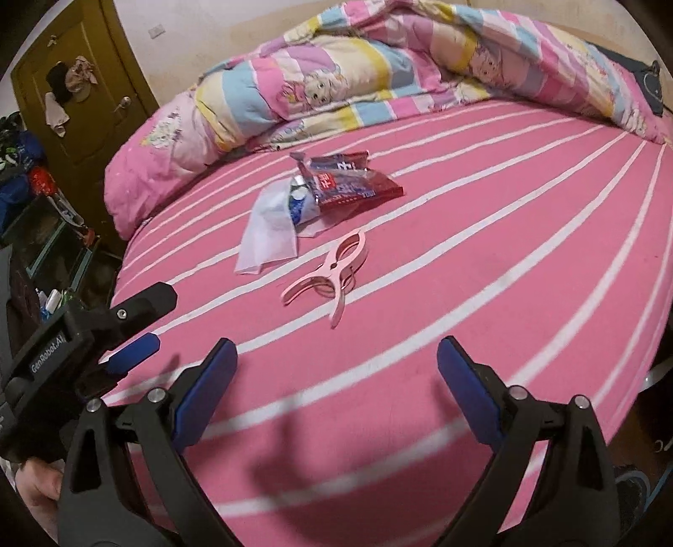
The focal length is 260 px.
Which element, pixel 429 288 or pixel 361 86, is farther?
pixel 361 86

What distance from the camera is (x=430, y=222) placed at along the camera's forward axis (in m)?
0.240

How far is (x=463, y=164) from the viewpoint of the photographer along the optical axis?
0.291 m

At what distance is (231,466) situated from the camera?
0.135 meters

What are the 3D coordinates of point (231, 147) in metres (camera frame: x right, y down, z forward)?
(-0.224, -0.261, 0.471)

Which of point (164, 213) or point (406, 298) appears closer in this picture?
point (406, 298)

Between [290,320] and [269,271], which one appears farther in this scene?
[269,271]

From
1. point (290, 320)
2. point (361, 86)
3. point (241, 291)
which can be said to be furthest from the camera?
point (361, 86)

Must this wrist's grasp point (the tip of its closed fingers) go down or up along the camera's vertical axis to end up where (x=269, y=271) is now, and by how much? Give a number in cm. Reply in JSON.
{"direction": "up", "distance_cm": 3.6}

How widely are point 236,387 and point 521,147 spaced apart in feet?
1.555

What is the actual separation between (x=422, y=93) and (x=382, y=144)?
0.209 meters

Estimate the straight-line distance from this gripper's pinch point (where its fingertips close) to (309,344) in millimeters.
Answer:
69

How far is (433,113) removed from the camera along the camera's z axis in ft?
1.394

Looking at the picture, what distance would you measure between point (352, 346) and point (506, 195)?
23.1 cm

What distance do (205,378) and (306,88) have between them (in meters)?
0.511

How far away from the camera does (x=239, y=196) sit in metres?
0.375

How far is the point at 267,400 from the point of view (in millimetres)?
166

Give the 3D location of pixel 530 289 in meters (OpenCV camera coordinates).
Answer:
(0.150, 0.015, 0.161)

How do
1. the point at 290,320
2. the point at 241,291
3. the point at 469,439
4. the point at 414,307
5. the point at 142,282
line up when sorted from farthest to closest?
the point at 142,282 → the point at 241,291 → the point at 290,320 → the point at 414,307 → the point at 469,439

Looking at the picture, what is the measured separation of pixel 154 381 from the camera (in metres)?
0.194

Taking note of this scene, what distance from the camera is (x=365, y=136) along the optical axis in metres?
0.406

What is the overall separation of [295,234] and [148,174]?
1.375 feet

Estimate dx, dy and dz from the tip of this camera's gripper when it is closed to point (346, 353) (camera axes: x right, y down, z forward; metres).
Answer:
(0.005, 0.022, 0.049)

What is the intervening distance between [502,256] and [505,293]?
0.127ft

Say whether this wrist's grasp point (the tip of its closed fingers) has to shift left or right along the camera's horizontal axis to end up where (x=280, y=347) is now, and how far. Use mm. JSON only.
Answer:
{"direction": "left", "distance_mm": 46}

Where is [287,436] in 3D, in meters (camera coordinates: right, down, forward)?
(-0.033, 0.110, 0.145)

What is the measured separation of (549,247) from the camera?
6.94 inches
